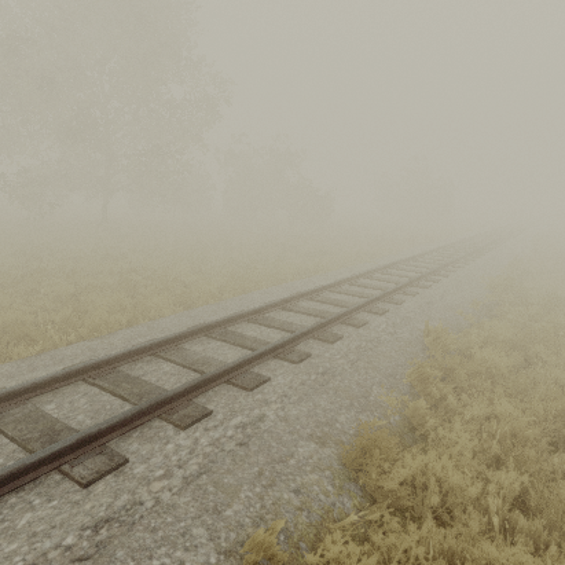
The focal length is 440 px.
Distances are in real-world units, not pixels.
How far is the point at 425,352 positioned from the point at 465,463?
3483 mm

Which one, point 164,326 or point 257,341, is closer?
point 257,341

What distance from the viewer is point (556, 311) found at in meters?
12.6

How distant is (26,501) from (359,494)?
10.6ft

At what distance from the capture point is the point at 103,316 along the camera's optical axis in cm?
937

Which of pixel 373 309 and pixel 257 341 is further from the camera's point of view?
pixel 373 309

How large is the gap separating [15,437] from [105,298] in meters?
6.30

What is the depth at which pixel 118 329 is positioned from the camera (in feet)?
32.4

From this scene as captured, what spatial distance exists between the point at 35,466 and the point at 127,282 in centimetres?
837

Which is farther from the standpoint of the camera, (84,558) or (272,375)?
(272,375)

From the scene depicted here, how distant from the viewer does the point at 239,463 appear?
4994mm

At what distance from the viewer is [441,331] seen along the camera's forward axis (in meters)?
8.68

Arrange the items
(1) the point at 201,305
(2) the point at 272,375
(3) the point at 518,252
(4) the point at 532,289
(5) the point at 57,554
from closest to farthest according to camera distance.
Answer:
(5) the point at 57,554
(2) the point at 272,375
(1) the point at 201,305
(4) the point at 532,289
(3) the point at 518,252

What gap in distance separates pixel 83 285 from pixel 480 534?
11.3 metres

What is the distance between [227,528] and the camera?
4.15 meters

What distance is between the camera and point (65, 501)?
13.5ft

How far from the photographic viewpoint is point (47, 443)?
15.8ft

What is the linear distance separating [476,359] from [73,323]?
26.0 ft

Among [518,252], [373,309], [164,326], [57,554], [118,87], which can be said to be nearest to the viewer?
[57,554]

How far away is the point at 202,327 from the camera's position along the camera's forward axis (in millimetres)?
8176

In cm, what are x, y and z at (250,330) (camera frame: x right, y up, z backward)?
(-62, -90, -880)

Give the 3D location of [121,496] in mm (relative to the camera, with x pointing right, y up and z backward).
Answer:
(-1459, -1919, -4259)

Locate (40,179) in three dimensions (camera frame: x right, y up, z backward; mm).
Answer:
(-13626, 5888, -24474)
